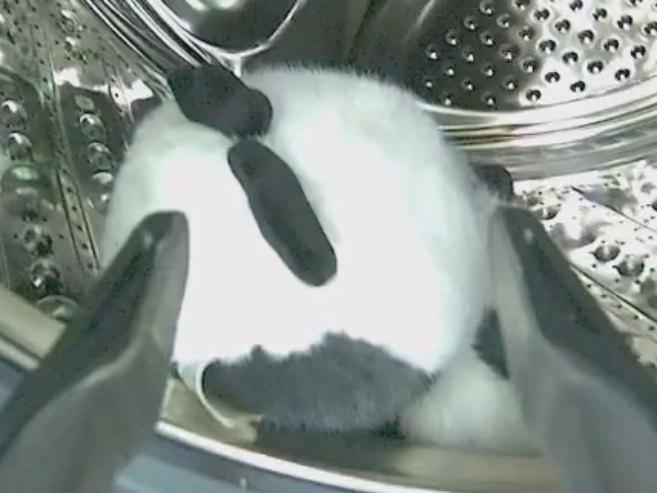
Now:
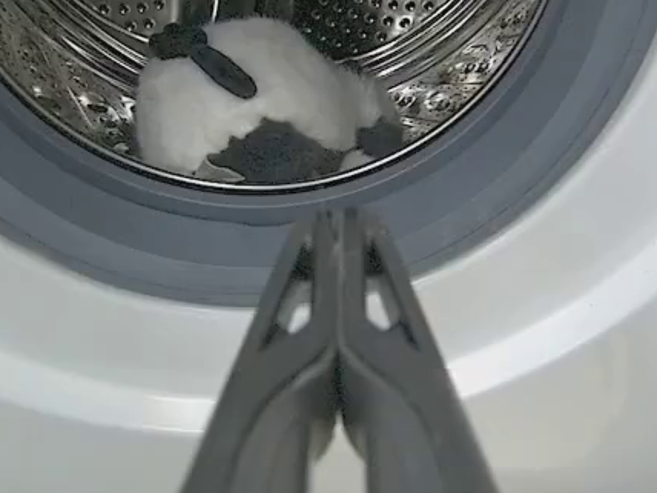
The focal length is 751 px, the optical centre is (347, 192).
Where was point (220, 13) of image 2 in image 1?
[308, 8]
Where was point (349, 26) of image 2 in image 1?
[493, 67]
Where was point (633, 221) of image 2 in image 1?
out of view
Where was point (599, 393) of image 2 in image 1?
out of view
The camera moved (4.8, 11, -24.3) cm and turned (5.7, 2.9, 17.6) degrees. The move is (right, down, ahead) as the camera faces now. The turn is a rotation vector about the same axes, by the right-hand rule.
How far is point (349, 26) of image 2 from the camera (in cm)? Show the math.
In image 1: (493, 67)
Lens distortion: small
With the camera's turn undone = (493, 67) rotated by (-5.7, -2.9, -17.6) degrees = (420, 111)
Shift in y = 111 - 26 = 85 px
Pixels from centre = 111 - 192 = -81 px
Depth = (focal length · move down - pixels from centre · move ahead) / shift = (751 · 11 - (-81) · (-24.3)) / 85 = (8261 - 1968.3) / 85 = 6292.7 / 85 = 74.0 cm
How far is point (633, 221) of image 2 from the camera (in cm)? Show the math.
In image 1: out of view, so can't triangulate
Depth by eye ≈ 37.4 cm
